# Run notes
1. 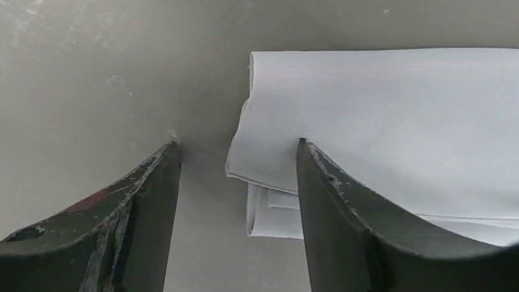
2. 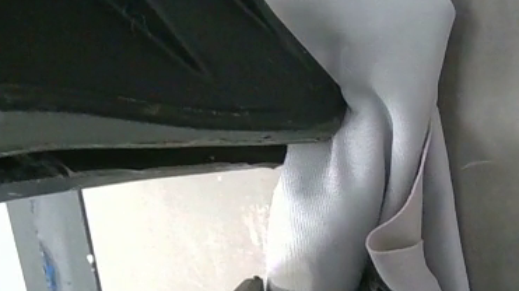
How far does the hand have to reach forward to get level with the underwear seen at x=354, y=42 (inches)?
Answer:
1.2 in.
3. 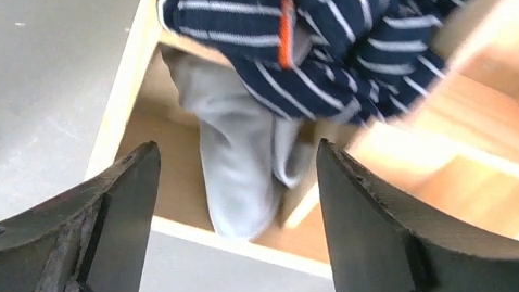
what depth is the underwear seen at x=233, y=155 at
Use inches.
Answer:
5.6 in.
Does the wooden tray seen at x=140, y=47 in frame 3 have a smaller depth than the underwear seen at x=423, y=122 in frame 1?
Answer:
Yes.
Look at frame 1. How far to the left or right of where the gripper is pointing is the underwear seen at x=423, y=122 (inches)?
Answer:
Right by 2.6 in.
